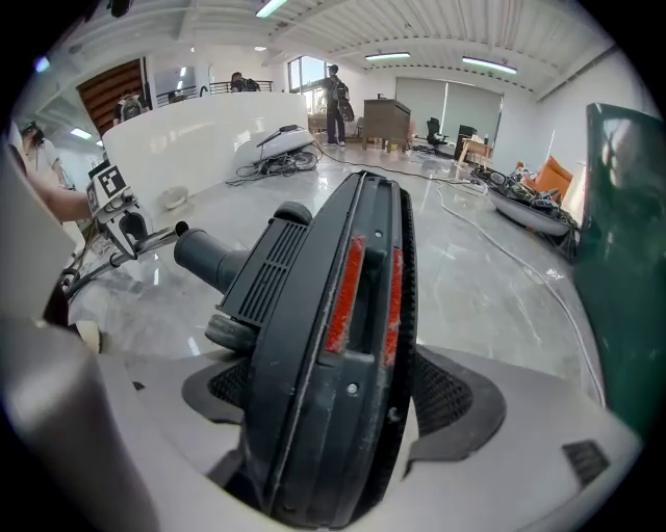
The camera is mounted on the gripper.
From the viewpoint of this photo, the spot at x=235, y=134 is 73 cm away.
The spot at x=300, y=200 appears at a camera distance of 49 cm.
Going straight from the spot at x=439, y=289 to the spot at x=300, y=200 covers 47 cm.
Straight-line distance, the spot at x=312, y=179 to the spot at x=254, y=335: 77 cm.
